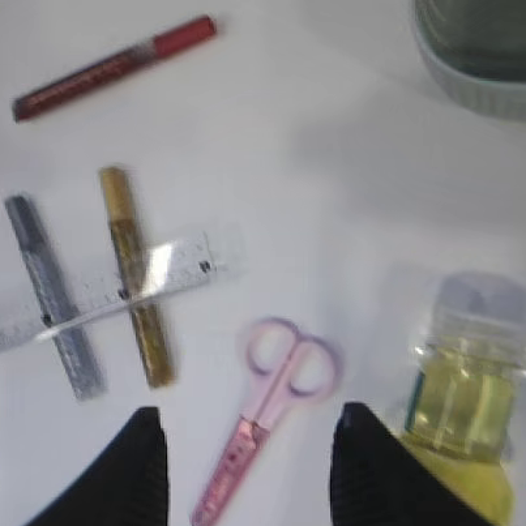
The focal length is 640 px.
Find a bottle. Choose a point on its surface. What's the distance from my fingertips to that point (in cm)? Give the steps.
Where the fingertips would meet: at (245, 423), depth ~ 12.1 cm
Bottle: at (474, 355), depth ~ 26.4 cm
Forward = object depth - fingertip depth = 26.4 - 12.1 = 14.3 cm
Right of the fingertips ~ 9.3 cm
Down from the fingertips ~ 0.2 cm
Distance = sqrt(forward**2 + right**2 + down**2) = sqrt(14.3**2 + 9.3**2 + 0.2**2) = 17.1 cm
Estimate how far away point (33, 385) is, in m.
0.381
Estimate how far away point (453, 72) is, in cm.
22.1
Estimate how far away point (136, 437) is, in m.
0.102
